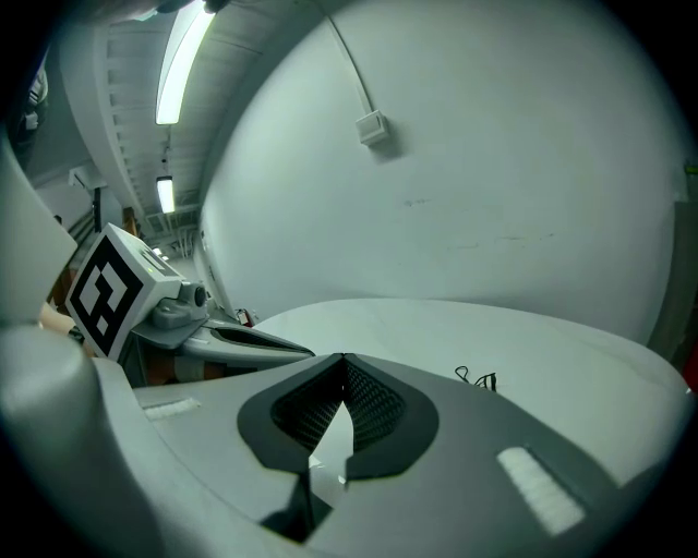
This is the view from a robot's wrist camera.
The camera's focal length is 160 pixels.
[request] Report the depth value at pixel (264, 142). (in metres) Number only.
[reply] 0.755
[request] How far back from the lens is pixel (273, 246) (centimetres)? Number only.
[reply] 99.5
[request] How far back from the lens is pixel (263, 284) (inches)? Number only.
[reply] 50.5
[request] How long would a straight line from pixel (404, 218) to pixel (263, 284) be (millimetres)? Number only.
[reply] 1208
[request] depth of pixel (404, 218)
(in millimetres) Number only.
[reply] 479
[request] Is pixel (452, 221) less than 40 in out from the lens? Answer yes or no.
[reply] yes
